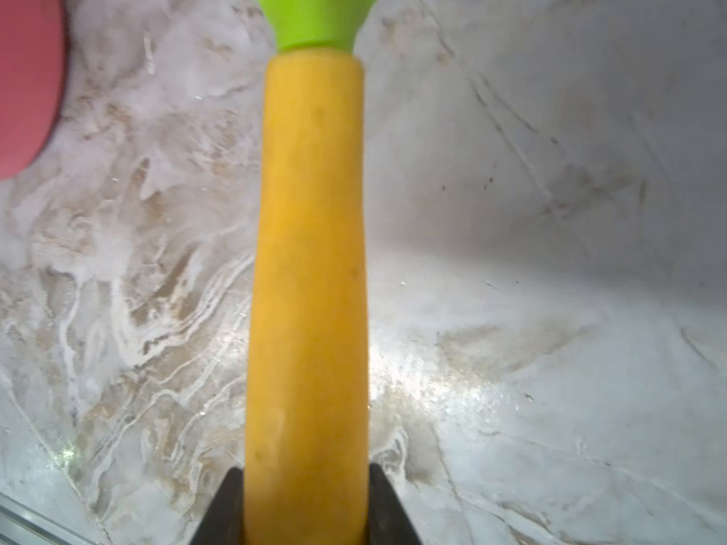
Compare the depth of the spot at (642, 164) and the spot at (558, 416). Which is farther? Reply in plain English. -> Of the pair the spot at (642, 164) and the spot at (558, 416), the one farther out is the spot at (558, 416).
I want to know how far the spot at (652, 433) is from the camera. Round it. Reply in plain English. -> Seen from the camera, the spot at (652, 433) lies at a depth of 16 centimetres.
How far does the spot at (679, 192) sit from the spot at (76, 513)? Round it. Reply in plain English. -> The estimated distance from the spot at (679, 192) to the spot at (76, 513) is 39 centimetres.
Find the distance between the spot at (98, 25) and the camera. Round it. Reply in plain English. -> Relative to the camera, the spot at (98, 25) sits at a depth of 18 centimetres.
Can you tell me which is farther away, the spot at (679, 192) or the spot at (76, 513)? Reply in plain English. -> Of the pair the spot at (679, 192) and the spot at (76, 513), the one farther out is the spot at (76, 513).
